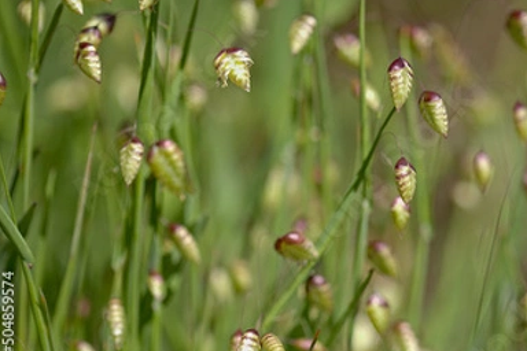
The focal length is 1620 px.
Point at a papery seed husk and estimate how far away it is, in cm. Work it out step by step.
Pixel: (169, 166)
Edges: (157, 141), (184, 196)
Span in the image = sqrt((184 - 157)^2 + (196 - 141)^2) = 61 px
Actual span: about 1.2 cm
Depth = focal length * actual span / span in the image = 1620 * 1.2 / 61 = 31.9 cm
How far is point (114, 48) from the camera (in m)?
0.495
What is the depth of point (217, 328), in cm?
39.6
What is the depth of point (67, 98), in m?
0.421
